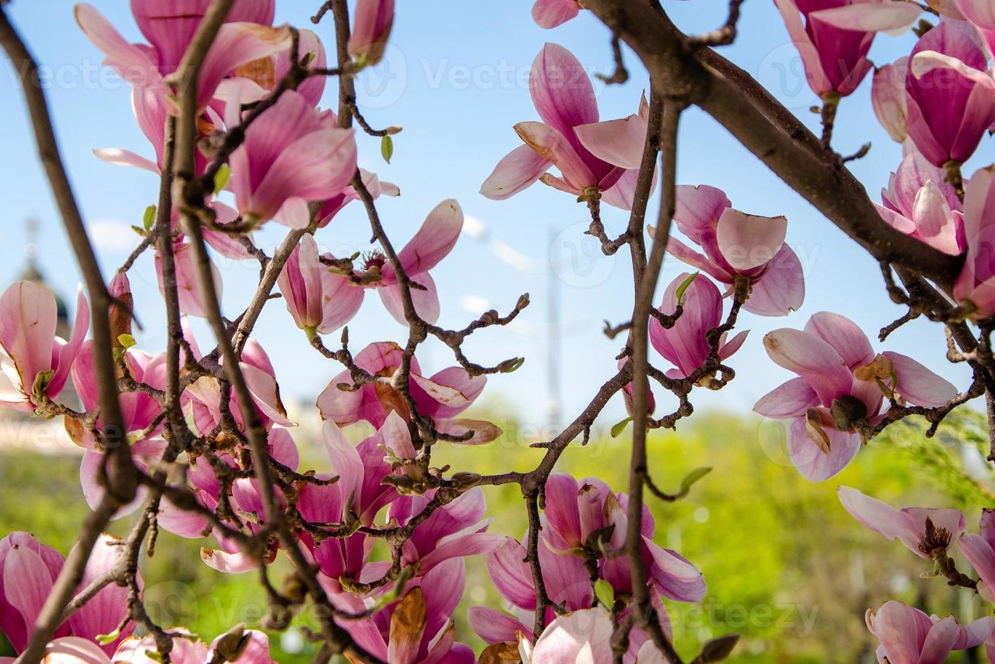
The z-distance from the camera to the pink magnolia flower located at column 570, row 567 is 97.7 cm.
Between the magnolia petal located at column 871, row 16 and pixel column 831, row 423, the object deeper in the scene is pixel column 831, row 423.
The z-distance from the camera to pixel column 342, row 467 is 97.5 cm.
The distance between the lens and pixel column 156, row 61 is 83.2 cm.
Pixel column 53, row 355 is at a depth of 99.6 cm.
